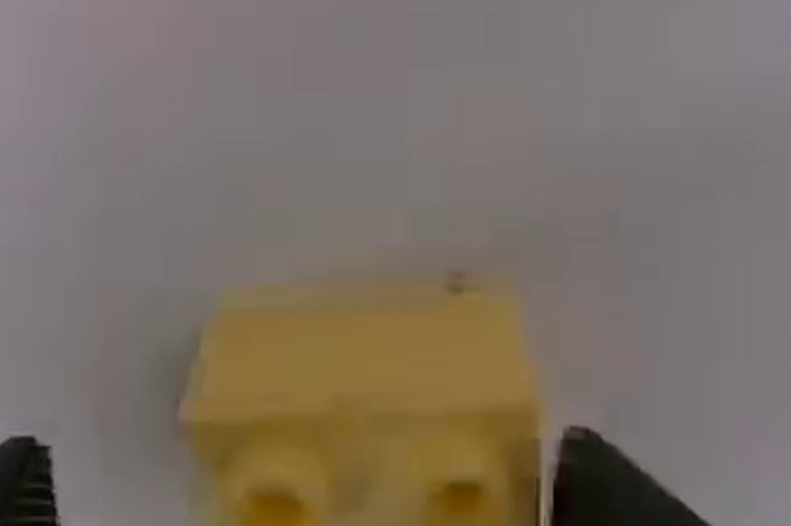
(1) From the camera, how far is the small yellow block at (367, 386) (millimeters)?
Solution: 85 mm
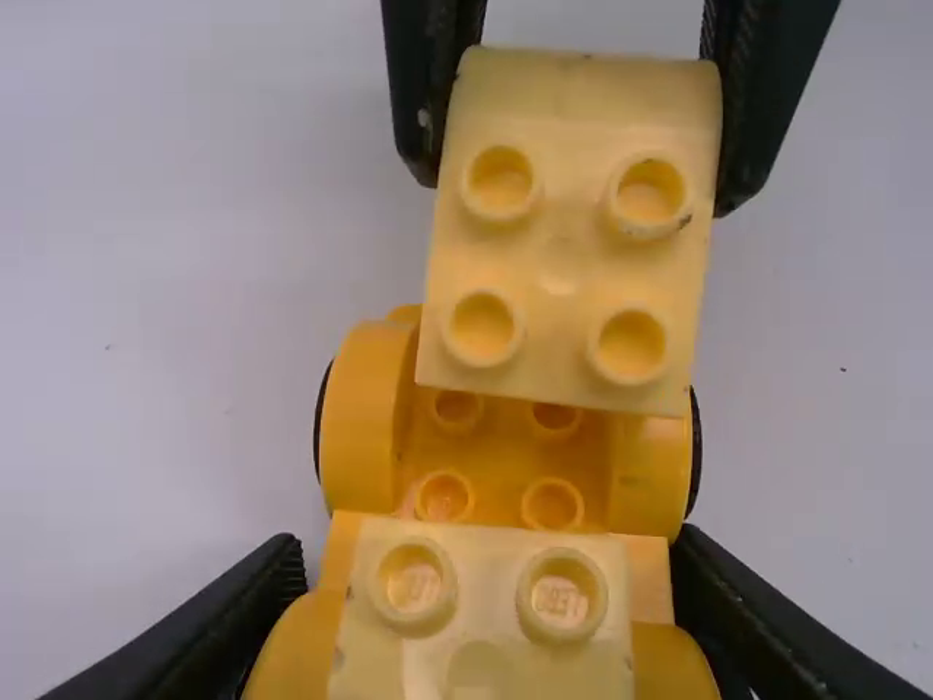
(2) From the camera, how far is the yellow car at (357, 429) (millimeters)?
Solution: 80 mm
